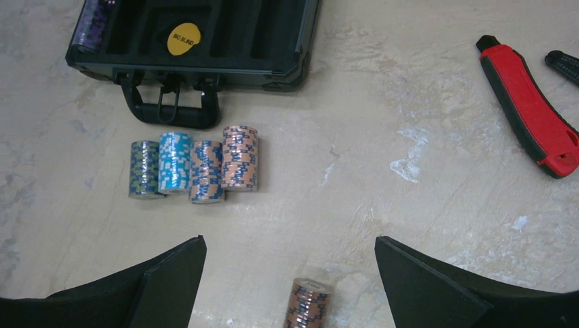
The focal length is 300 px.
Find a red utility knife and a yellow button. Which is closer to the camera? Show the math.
Red utility knife: at (529, 109), depth: about 27.5 cm
Yellow button: at (184, 39), depth: about 37.6 cm
Depths: 27.5 < 37.6
Closer to the camera: red utility knife
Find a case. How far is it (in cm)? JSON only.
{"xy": [300, 41], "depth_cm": 31.2}
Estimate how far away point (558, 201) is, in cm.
27.1
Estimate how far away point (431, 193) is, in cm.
29.9
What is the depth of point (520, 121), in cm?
27.7
